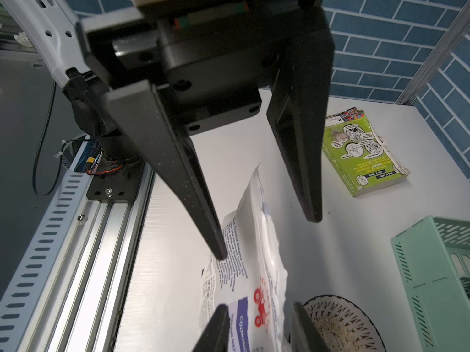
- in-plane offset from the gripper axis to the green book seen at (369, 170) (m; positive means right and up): 0.23, -0.07
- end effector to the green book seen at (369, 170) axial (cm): 35
